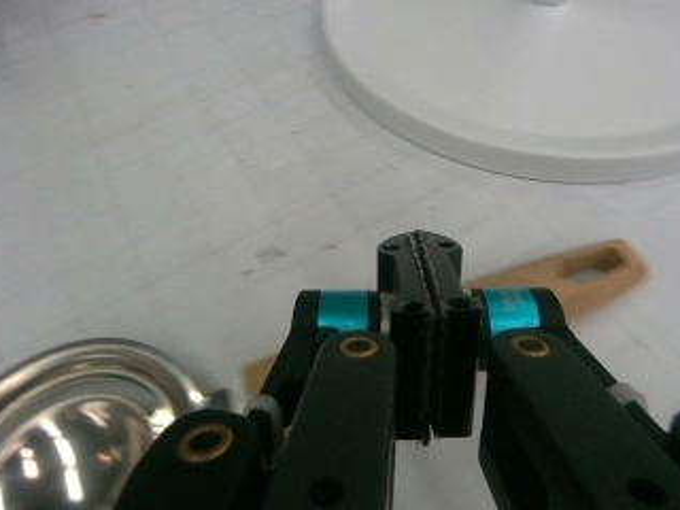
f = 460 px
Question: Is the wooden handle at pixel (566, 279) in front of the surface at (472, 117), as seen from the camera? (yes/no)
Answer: Yes.

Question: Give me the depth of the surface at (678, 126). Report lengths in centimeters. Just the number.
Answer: 14.9

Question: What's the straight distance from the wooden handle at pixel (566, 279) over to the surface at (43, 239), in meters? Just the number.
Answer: 0.180

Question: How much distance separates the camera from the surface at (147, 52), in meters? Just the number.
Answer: 0.230

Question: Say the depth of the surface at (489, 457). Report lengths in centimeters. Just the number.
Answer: 7.0

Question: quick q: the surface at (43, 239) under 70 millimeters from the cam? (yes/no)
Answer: No.

